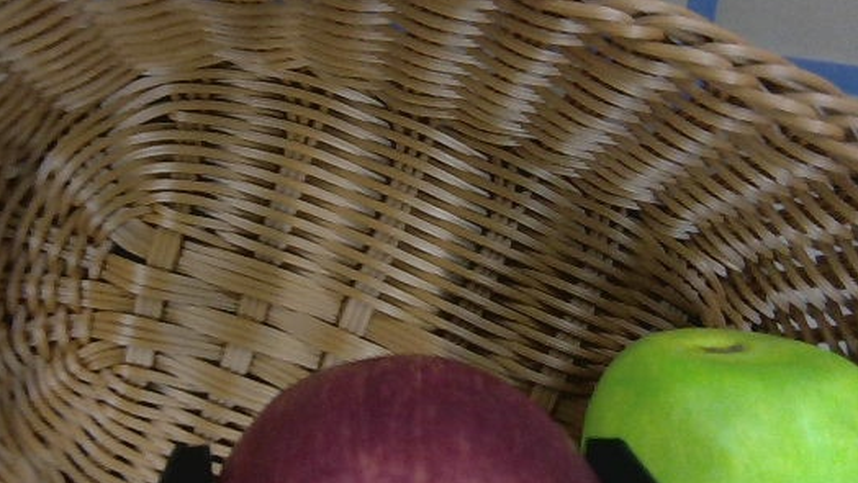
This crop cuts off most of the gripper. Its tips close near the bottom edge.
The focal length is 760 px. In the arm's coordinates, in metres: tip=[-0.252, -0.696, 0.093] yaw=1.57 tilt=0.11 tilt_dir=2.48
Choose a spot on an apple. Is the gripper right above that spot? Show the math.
Apple: pixel (392, 472)
Going straight down, the gripper lands at: (395, 474)
Offset right in the picture: about -0.005 m
Offset up in the picture: about 0.016 m
Picture right, in the arm's axes = (cos(yaw), sin(yaw)) = (cos(1.57), sin(1.57)) = (0.001, 1.000)
Picture up, in the arm's axes = (-sin(yaw), cos(yaw)) = (-1.000, 0.001)
Move = offset right * picture right + offset up * picture up = -0.005 * (0.001, 1.000) + 0.016 * (-1.000, 0.001) = (-0.016, -0.005) m
Target = tip + move = (-0.252, -0.696) + (-0.016, -0.005) = (-0.268, -0.701) m
Distance to move = sqrt((-0.016)^2 + (-0.005)^2) = 0.017 m
Lined up (within 0.02 m)? 0.017 < 0.02, so yes
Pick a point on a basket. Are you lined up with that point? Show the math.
Basket: pixel (189, 136)
Going straight down, the gripper lands at: (395, 474)
Offset right in the picture: about -0.051 m
Offset up in the picture: about 0.077 m
Picture right, in the arm's axes = (cos(yaw), sin(yaw)) = (cos(1.57), sin(1.57)) = (0.001, 1.000)
Picture up, in the arm's axes = (-sin(yaw), cos(yaw)) = (-1.000, 0.001)
Move = offset right * picture right + offset up * picture up = -0.051 * (0.001, 1.000) + 0.077 * (-1.000, 0.001) = (-0.077, -0.051) m
Target = tip + move = (-0.252, -0.696) + (-0.077, -0.051) = (-0.329, -0.747) m
Distance to move = sqrt((-0.077)^2 + (-0.051)^2) = 0.092 m
Lined up (within 0.02 m)? 0.092 >= 0.02, so no
